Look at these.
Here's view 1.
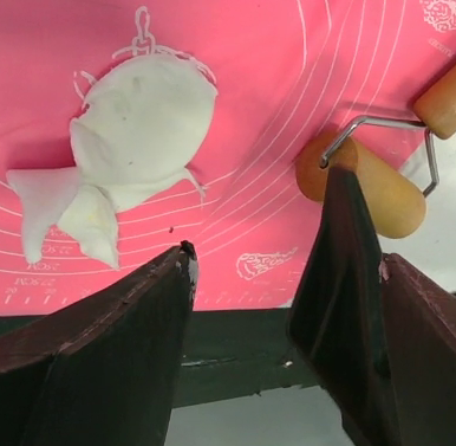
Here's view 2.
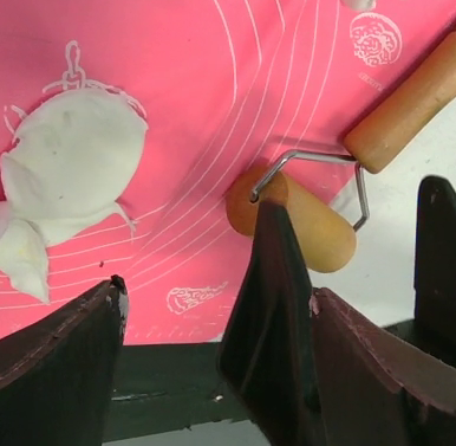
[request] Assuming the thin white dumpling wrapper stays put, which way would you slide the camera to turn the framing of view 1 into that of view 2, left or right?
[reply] right
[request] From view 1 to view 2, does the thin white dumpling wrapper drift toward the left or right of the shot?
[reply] left
